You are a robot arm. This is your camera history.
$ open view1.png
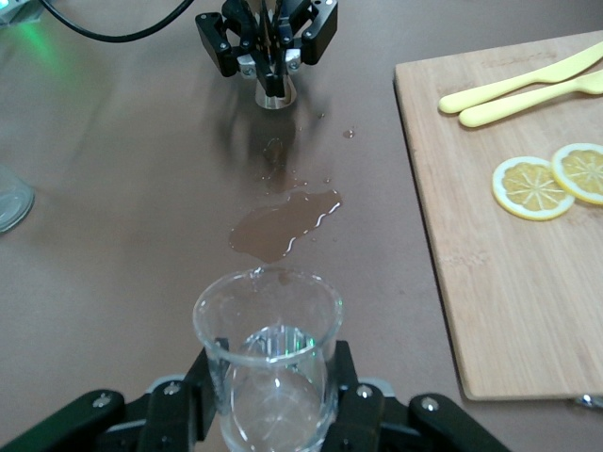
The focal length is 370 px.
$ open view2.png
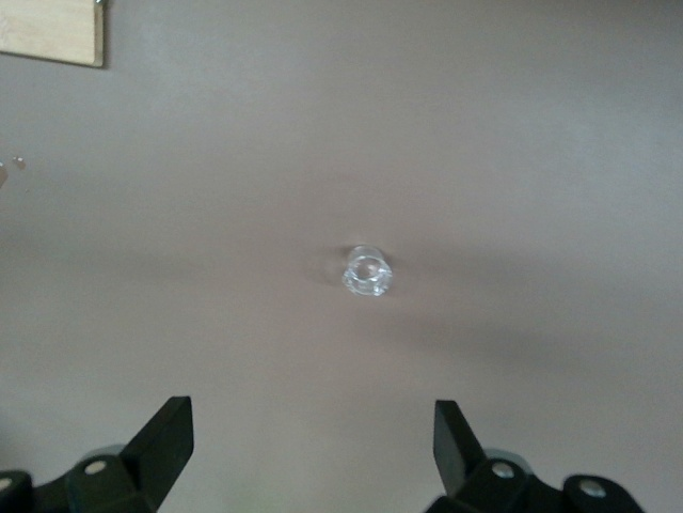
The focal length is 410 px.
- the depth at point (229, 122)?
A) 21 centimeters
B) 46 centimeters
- B) 46 centimeters
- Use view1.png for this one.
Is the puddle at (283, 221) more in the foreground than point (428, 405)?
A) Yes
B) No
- B) No
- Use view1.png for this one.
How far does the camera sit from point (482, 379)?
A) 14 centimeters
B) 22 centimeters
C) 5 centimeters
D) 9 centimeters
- B) 22 centimeters
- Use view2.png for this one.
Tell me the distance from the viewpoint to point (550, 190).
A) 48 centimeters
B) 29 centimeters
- A) 48 centimeters
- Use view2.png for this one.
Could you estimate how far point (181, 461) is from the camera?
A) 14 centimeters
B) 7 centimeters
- A) 14 centimeters
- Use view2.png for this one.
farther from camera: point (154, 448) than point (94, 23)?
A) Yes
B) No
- B) No
